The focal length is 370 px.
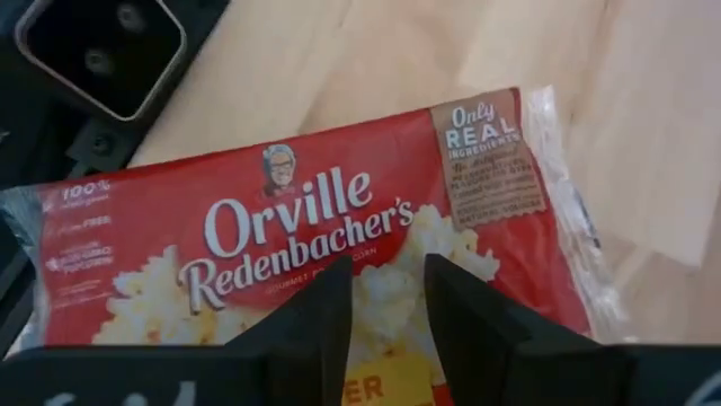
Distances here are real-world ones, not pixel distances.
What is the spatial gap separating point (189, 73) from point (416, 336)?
128 mm

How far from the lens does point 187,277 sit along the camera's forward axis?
10.7 centimetres

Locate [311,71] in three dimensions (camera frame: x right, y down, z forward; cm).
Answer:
(-1.8, -5.1, 13.8)

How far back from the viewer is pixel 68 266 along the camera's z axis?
0.357ft

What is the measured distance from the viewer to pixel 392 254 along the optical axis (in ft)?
0.352

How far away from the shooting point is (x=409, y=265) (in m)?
0.107

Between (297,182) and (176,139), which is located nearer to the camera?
(297,182)

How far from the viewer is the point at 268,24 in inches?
5.71

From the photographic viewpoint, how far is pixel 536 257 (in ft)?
0.343

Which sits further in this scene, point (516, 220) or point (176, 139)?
point (176, 139)

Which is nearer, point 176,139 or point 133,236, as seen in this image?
point 133,236

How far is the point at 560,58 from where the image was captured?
0.427 ft

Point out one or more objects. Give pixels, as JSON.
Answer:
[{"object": "dark square fitting", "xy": [101, 45]}]

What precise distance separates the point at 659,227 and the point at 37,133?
0.218 m

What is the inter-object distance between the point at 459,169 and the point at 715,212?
0.081 m

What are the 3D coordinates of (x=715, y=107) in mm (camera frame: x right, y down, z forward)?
(119, -32, 120)

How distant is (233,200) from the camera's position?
111 mm
